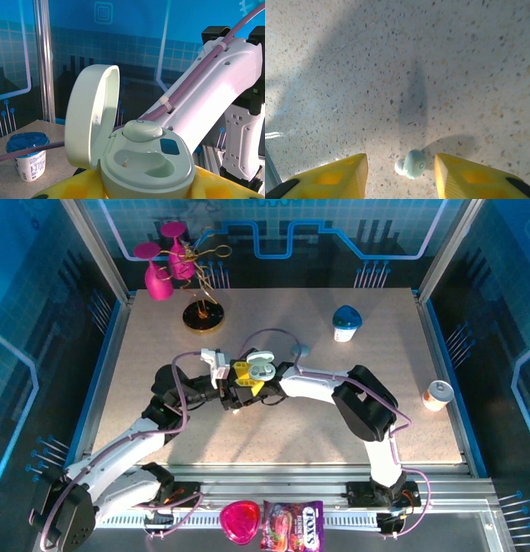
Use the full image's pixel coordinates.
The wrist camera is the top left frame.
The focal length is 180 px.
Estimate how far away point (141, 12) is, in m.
0.655
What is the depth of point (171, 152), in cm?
8.7
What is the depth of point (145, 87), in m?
0.742
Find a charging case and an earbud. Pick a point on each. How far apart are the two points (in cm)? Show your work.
Charging case: pixel (145, 180), depth ≈ 6.9 cm
Earbud: pixel (142, 130), depth ≈ 9.6 cm
Difference in the image plane ≈ 1.6 cm
Depth difference = 9.6 - 6.9 = 2.7 cm
Distance = √(difference in the image plane² + depth difference²) = √(1.6² + 2.7²) = 3.1 cm
